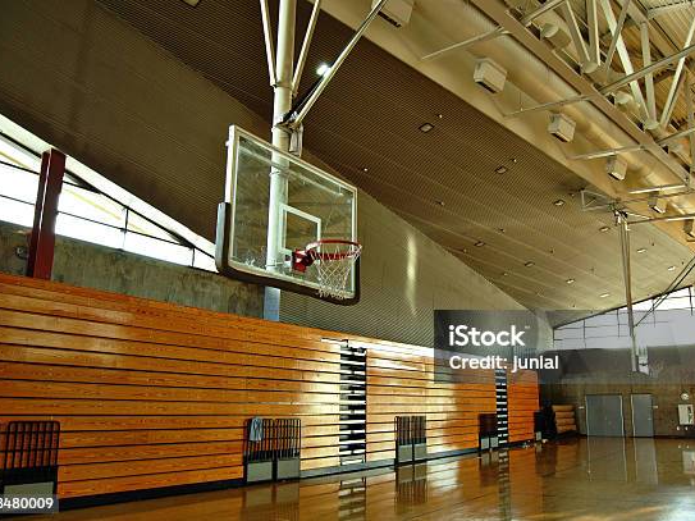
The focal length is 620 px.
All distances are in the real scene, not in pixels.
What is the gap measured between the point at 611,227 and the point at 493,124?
580cm

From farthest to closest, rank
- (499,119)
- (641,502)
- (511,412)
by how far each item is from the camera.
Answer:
(511,412)
(499,119)
(641,502)

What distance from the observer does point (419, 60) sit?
7772 millimetres

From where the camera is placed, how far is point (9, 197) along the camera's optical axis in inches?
274

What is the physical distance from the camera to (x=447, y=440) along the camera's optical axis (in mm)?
14023

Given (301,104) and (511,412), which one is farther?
(511,412)

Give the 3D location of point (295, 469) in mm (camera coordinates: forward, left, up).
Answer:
(9102, 771, -3076)

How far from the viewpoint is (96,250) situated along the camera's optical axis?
750 centimetres

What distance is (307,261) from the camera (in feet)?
18.8

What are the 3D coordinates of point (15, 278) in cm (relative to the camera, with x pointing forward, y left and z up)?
(606, 321, -17)

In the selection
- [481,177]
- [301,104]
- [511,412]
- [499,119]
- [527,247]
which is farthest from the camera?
[511,412]

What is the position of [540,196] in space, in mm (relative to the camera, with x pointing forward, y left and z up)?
(11611, -3675, 1217)

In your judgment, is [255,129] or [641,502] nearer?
[641,502]

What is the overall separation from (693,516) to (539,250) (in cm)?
956

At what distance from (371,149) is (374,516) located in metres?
5.70

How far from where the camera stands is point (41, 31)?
6.60 metres

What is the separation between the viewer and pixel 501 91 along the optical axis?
27.2 feet

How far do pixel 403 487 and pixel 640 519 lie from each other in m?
3.37

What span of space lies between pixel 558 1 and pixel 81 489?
697cm

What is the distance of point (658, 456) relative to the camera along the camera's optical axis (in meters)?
13.5

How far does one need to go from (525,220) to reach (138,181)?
820 centimetres

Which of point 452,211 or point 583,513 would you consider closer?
point 583,513

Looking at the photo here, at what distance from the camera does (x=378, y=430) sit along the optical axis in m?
11.4
